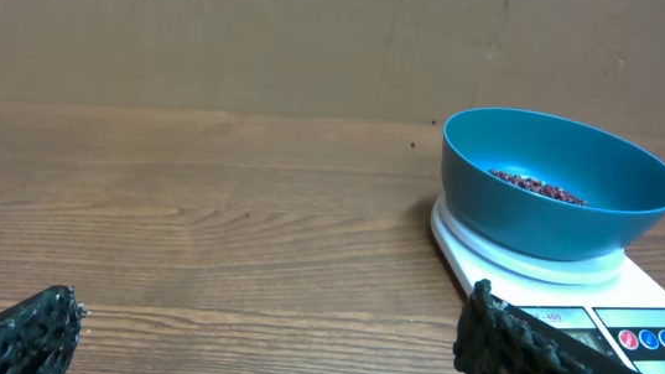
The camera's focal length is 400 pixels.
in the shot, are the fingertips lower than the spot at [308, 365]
no
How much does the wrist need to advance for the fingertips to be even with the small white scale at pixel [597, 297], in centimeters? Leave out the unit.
15.2
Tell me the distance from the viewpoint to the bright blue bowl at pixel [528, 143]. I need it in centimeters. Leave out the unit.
39.5
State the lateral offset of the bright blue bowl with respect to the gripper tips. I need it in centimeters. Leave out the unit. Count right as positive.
+25.1
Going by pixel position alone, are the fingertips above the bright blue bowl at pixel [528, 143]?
no
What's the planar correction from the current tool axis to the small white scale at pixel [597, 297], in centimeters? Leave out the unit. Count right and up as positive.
+23.9, -14.4
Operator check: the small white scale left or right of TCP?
right
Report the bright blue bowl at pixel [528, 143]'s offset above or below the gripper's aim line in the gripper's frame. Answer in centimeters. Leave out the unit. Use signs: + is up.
-8.0
